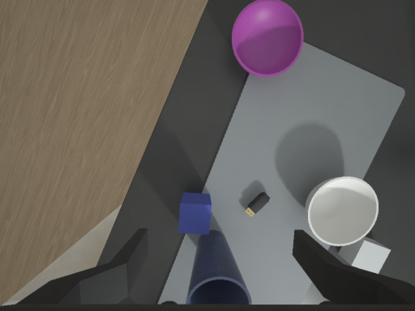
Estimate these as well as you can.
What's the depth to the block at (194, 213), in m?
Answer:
0.204 meters.
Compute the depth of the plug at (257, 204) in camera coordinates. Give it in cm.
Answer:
23.8 centimeters.
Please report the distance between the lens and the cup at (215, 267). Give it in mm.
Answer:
167 millimeters.
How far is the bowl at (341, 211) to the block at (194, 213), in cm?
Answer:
23.3 centimeters.
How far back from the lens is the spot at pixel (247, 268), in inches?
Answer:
10.3 inches.
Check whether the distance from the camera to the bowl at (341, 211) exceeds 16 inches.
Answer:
No.
